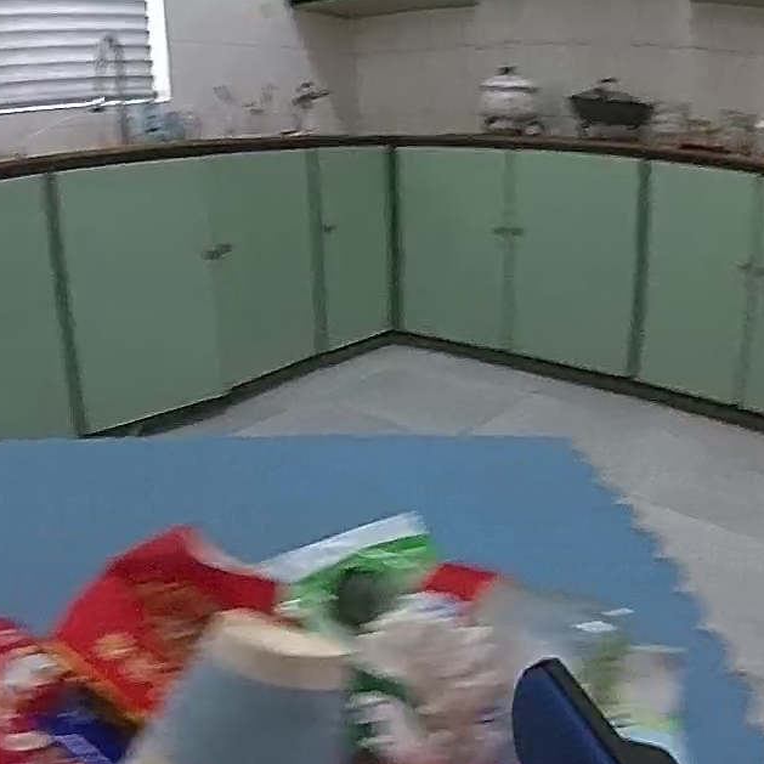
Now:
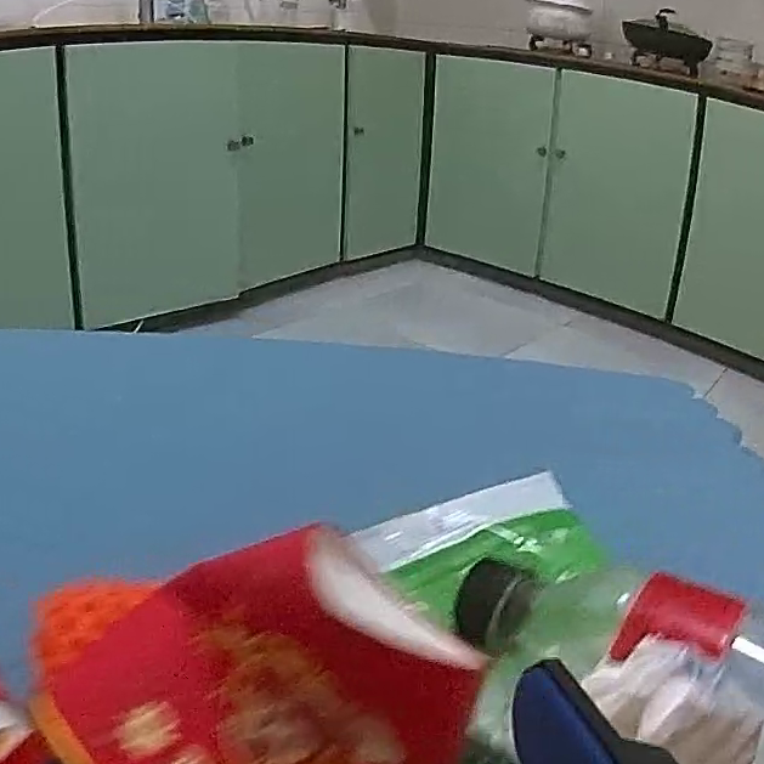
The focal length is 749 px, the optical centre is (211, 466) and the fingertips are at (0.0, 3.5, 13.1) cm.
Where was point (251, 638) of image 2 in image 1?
[161, 587]
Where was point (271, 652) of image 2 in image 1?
[175, 593]
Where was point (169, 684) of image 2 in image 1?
[120, 620]
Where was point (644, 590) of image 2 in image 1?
[435, 572]
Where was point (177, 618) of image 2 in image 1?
[115, 586]
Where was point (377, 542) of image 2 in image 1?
[282, 564]
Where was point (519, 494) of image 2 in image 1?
[388, 527]
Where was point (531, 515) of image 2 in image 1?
[395, 540]
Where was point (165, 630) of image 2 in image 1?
[110, 594]
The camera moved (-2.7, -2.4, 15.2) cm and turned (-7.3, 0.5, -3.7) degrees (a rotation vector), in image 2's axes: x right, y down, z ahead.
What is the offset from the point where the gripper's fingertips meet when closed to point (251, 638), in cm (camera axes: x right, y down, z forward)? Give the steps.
In image 1: (161, 587)
Lens distortion: small
Without the rotation = (161, 587) rotated by (7.3, -0.5, 3.7) degrees = (151, 487)
Parallax in y = 487 − 638 = -151 px
Pixels from centre = 487 − 466 = 21 px
Depth = (focal length × move down − pixels from centre × move ahead) / parallax = (749 × (-2.4) − 21 × 15.2) / (-151) = (-1797.6 − 319.2) / (-151) = -2116.8 / (-151) = 14.0 cm
Right of the camera = (x − centre x) × depth / focal length = (251 − 211) × 14.0 / 749 = 0.7 cm
Down from the camera = (y − centre y) × depth / focal length = (638 − 466) × 14.0 / 749 = 3.2 cm
Offset = (right, down, depth) − fingertips = (0.7, 3.2, 14.0) − (0.0, 3.5, 13.1) = (0.7, -0.3, 0.9) cm
Is that point where the fingertips would close? maybe
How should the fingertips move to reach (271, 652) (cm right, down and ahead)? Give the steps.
In image 1: (175, 593)
Lens distortion: small
Without the rotation = (175, 593) rotated by (7.3, -0.5, 3.7) degrees = (164, 494)
Parallax in y = 494 − 652 = -158 px
Pixels from centre = 494 − 466 = 28 px
Depth = (focal length × move down − pixels from centre × move ahead) / parallax = (749 × (-2.4) − 28 × 15.2) / (-158) = (-1797.6 − 425.6) / (-158) = -2223.2 / (-158) = 14.1 cm
Right of the camera = (x − centre x) × depth / focal length = (271 − 211) × 14.1 / 749 = 1.1 cm
Down from the camera = (y − centre y) × depth / focal length = (652 − 466) × 14.1 / 749 = 3.5 cm
Offset = (right, down, depth) − fingertips = (1.1, 3.5, 14.1) − (0.0, 3.5, 13.1) = (1.1, 0.0, 1.0) cm
Is that point where the fingertips would close? maybe
